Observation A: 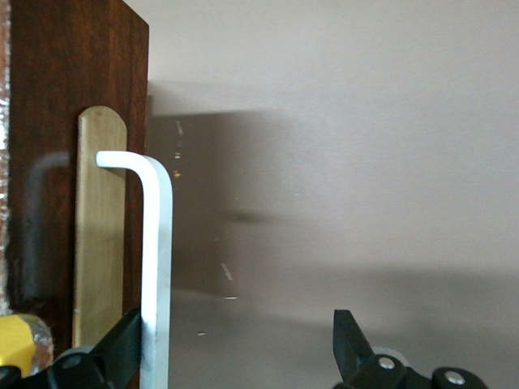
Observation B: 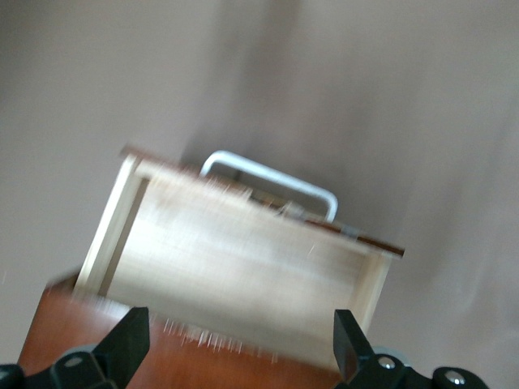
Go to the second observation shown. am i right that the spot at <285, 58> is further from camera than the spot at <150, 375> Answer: yes
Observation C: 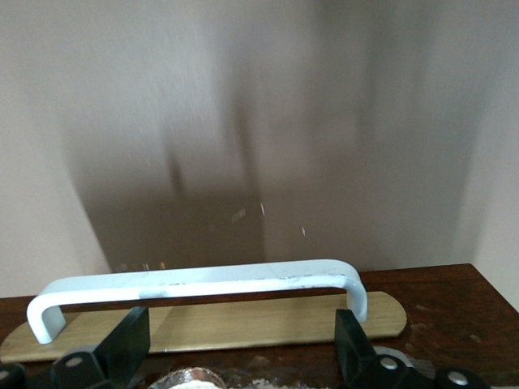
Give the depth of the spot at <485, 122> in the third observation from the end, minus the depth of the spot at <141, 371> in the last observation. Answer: 2.6 inches
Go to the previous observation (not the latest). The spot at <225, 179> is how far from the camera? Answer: about 20.2 inches
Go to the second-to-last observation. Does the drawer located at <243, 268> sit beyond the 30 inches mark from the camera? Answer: no
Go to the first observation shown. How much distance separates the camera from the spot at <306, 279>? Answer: about 10.6 inches
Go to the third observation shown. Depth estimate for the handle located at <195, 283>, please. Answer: about 6.5 inches
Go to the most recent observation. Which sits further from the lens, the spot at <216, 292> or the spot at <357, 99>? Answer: the spot at <357, 99>
